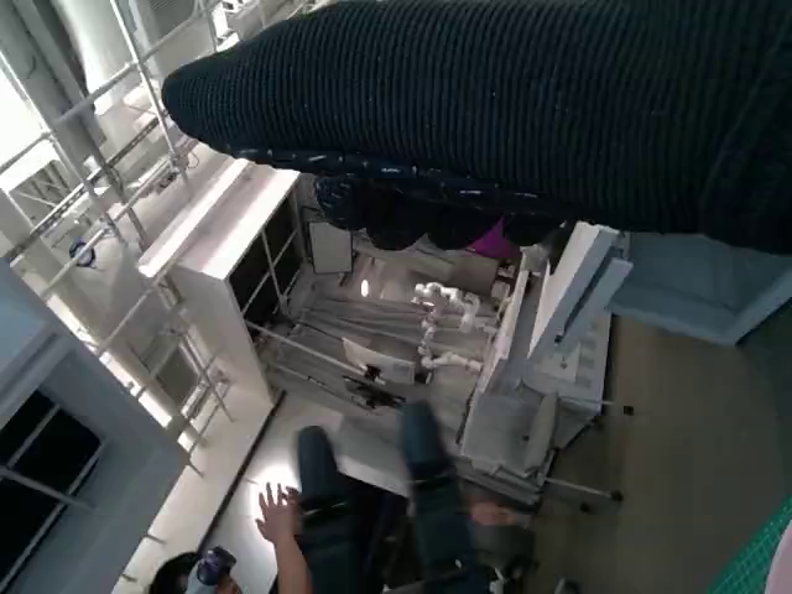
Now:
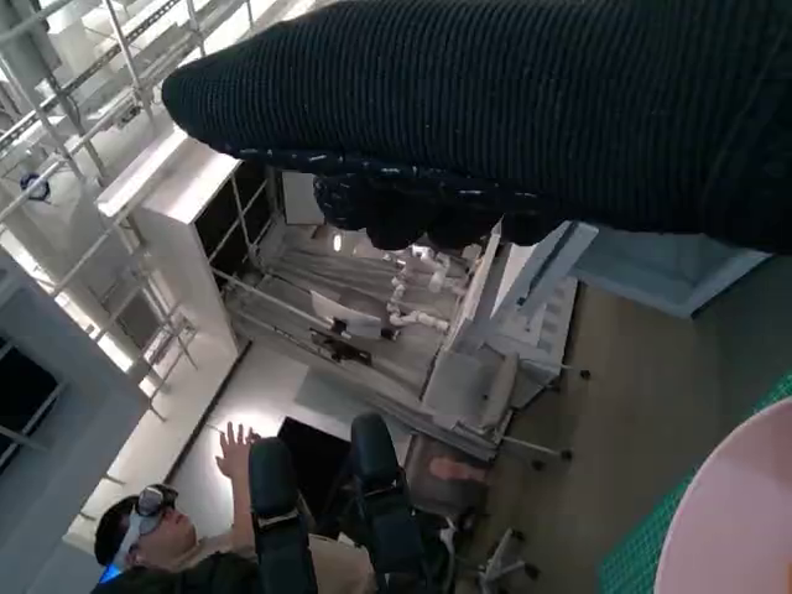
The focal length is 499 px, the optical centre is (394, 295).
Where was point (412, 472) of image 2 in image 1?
hidden
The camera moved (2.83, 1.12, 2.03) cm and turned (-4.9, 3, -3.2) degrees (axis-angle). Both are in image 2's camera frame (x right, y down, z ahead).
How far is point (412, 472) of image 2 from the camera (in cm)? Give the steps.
Same point in image 1: hidden, so can't triangulate
Depth by eye ≈ 413.7 cm
